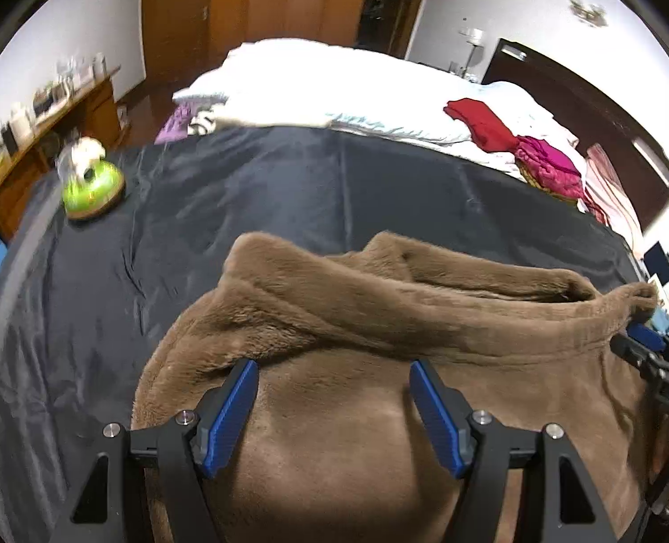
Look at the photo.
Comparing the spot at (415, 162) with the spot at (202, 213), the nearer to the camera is the spot at (202, 213).
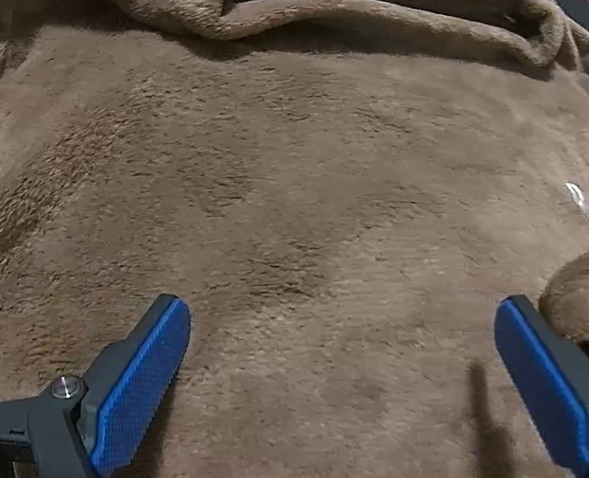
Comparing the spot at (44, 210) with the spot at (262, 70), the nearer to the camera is the spot at (44, 210).
